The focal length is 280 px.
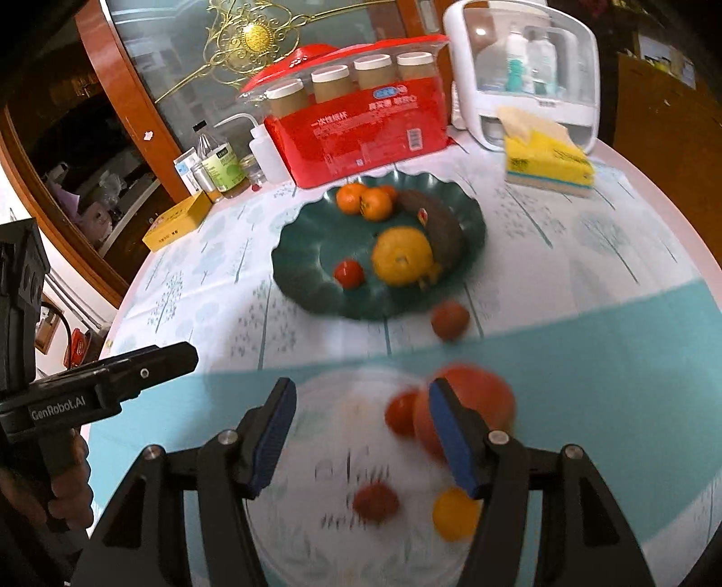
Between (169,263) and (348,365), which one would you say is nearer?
(348,365)

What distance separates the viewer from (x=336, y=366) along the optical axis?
0.769 ft

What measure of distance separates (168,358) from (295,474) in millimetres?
134

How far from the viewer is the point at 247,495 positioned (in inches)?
2.40

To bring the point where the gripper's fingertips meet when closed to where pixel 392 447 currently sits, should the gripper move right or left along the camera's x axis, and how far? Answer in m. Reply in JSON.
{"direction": "right", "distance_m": 0.022}

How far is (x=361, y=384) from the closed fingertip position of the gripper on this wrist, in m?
0.094

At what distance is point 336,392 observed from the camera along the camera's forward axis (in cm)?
22.0

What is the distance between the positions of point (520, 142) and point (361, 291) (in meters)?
0.306

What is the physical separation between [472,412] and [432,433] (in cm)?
5.4

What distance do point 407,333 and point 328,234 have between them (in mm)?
176

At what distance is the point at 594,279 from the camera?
206mm

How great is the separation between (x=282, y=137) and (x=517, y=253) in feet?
1.171

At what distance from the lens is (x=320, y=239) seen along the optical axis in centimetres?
33.5

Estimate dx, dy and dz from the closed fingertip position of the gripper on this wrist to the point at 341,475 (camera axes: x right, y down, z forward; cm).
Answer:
(-1.6, 8.6, 5.1)

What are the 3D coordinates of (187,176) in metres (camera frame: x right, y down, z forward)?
(-0.430, -0.331, 0.524)

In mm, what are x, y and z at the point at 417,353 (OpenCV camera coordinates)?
(46, 35, 222)

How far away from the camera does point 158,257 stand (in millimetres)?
502

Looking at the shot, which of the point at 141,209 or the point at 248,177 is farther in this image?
the point at 141,209

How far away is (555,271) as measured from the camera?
225mm

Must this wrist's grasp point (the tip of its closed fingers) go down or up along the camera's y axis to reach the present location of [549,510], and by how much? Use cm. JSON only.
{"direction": "down", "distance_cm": 2.3}

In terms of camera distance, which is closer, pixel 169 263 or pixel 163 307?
pixel 163 307

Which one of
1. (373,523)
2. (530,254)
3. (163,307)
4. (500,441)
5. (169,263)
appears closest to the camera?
(500,441)

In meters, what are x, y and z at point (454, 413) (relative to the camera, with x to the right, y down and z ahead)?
(0.033, 0.037, 0.090)

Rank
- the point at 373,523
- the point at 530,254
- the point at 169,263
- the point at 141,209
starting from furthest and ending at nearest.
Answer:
the point at 141,209 > the point at 169,263 > the point at 530,254 > the point at 373,523

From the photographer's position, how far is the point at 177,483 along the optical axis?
2.40 inches

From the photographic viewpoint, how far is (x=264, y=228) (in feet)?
1.324
